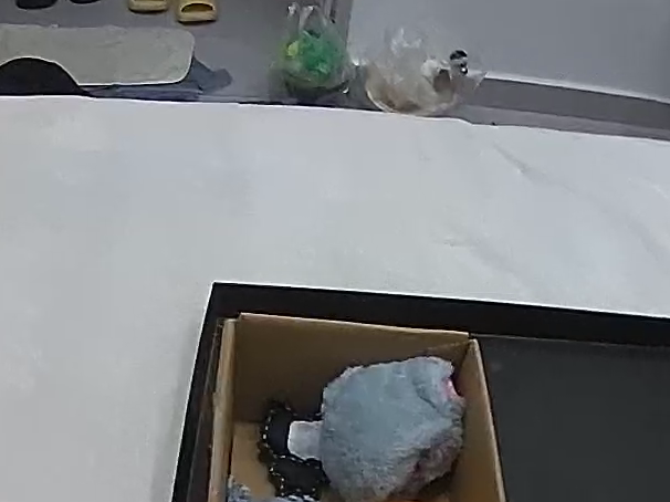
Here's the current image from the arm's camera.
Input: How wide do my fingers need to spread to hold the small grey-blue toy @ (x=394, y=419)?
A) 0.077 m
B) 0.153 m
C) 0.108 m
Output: A
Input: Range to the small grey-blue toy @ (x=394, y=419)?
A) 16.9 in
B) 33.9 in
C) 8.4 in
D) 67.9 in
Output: A
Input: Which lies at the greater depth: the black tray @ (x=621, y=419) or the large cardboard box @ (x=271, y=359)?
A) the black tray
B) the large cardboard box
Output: A
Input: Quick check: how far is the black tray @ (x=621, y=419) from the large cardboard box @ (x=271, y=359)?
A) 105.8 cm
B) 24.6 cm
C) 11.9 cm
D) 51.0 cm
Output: B
